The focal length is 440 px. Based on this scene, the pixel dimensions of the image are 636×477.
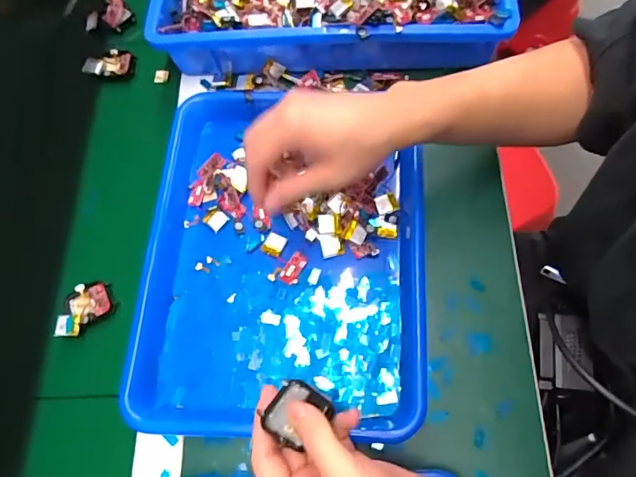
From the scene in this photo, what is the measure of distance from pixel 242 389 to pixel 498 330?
22.9 centimetres

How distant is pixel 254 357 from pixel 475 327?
0.647ft

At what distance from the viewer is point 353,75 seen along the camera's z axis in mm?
493

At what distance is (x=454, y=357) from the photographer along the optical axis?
37.3 centimetres

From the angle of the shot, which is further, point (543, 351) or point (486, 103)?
point (543, 351)

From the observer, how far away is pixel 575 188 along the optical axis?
2.329 feet

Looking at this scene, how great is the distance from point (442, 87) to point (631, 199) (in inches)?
6.56

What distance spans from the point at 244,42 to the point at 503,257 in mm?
333

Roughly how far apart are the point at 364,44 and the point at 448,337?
0.299 meters

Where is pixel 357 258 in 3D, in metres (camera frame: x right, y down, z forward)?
(0.038, 0.019, 0.414)

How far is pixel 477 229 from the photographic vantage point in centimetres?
42.2

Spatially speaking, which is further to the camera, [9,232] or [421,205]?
[9,232]

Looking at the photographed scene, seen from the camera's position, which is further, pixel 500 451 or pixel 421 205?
pixel 421 205

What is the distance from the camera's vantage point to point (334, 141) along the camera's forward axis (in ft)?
1.048

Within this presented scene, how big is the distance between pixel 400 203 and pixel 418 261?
5.8 cm

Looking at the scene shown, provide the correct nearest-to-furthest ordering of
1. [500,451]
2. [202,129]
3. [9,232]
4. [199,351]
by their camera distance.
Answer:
[500,451]
[199,351]
[202,129]
[9,232]

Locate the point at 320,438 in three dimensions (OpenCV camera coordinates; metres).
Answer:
(0.002, 0.120, 0.259)

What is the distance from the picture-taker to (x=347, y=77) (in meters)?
0.493

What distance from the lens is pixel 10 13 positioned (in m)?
1.110

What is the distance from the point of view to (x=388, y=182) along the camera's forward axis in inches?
17.32

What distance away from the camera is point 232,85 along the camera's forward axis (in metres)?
0.516

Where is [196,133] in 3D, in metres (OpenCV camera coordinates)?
(-0.125, -0.108, 0.481)

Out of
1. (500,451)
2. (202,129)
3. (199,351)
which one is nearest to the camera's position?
(500,451)
